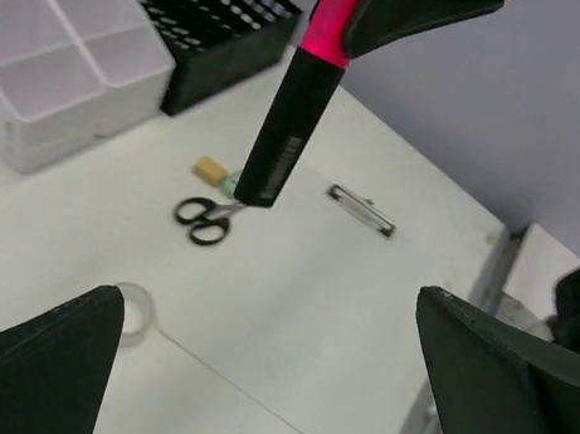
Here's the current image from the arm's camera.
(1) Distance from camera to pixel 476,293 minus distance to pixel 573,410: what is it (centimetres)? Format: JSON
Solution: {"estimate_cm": 56.8}
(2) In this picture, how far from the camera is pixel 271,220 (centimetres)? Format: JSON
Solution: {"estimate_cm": 55.8}
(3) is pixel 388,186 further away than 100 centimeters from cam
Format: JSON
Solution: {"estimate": false}
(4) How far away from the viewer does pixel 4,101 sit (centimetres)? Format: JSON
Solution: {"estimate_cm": 40.5}
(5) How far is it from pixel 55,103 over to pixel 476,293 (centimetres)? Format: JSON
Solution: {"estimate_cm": 54.3}
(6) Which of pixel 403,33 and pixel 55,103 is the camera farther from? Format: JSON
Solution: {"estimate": "pixel 55,103"}
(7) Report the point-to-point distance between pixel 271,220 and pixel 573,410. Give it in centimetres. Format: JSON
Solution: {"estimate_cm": 49.5}
